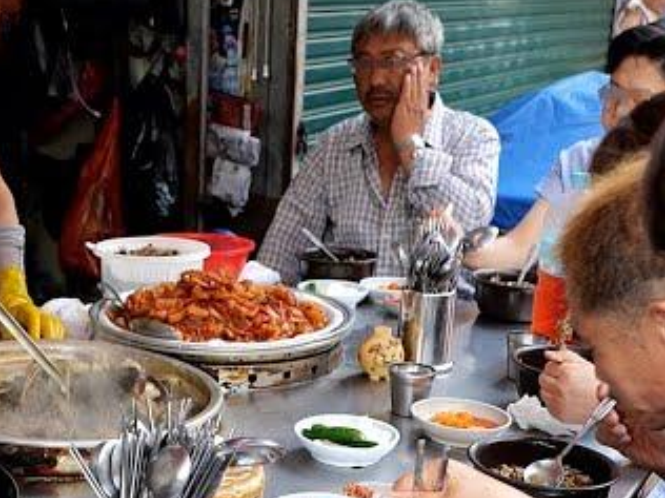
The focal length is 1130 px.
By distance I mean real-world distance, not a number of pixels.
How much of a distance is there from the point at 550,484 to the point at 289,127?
4168 millimetres

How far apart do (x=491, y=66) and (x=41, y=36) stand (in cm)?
434

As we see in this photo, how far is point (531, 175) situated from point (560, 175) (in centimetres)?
257

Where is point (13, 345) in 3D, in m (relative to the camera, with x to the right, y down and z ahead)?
(-0.73, 0.22, 2.54)

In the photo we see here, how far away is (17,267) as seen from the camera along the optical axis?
3346 millimetres

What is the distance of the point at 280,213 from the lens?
15.4 feet

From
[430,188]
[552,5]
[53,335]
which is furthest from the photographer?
[552,5]

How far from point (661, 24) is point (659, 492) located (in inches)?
76.6

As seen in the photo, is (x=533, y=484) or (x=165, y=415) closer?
(x=165, y=415)

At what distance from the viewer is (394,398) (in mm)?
2703

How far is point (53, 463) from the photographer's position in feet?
6.98

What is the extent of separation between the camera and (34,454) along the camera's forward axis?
2094 mm

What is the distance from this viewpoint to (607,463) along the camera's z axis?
2317 millimetres

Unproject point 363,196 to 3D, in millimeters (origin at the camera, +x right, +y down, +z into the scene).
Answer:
(118, -206, 4543)

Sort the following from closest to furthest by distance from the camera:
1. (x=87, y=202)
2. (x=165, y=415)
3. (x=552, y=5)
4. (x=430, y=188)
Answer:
(x=165, y=415)
(x=430, y=188)
(x=87, y=202)
(x=552, y=5)

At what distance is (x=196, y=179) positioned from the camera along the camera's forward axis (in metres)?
6.27

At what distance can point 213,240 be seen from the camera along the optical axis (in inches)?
143

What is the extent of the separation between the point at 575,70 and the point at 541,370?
864 centimetres

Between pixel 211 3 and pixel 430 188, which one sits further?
pixel 211 3

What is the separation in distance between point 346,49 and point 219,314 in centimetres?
422

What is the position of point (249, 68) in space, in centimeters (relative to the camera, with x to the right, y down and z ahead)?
(-45, -97, 619)

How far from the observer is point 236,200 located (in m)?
6.21

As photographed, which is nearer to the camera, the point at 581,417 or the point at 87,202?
the point at 581,417
